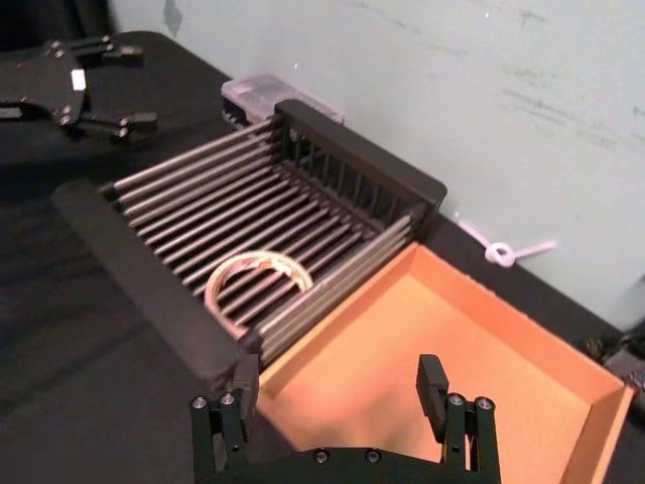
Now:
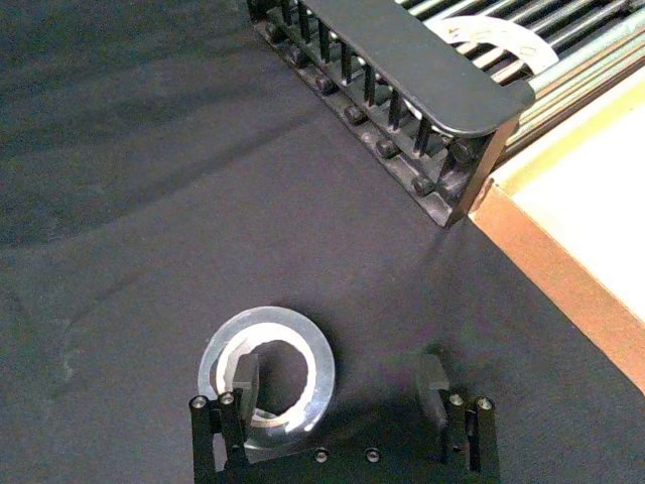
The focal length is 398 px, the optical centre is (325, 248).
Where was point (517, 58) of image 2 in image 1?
[289, 279]
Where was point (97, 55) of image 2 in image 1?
out of view
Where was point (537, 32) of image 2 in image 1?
[301, 261]
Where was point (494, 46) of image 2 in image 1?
[274, 271]
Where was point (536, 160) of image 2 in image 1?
[290, 361]
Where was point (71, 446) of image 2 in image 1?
out of view
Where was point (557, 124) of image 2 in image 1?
[301, 336]
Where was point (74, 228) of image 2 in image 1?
out of view
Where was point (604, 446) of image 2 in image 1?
out of view
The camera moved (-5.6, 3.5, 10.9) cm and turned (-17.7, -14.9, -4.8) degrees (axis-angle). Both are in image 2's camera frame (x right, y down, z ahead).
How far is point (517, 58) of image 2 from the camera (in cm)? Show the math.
In image 1: (289, 279)
Lens distortion: small
With the camera's turn undone = (289, 279) rotated by (17.7, 14.9, 4.8) degrees = (397, 155)
Shift in x = 397 - 517 = -120 px
Pixels from centre = 397 - 325 = 72 px
Depth = (focal length × move right - pixels from centre × move ahead) / shift = (398 × (-5.6) - 72 × 10.9) / (-120) = (-2228.8 - 784.8) / (-120) = -3013.6 / (-120) = 25.1 cm
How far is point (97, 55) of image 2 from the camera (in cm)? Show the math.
In image 1: out of view, so can't triangulate
Depth ≈ 29.6 cm
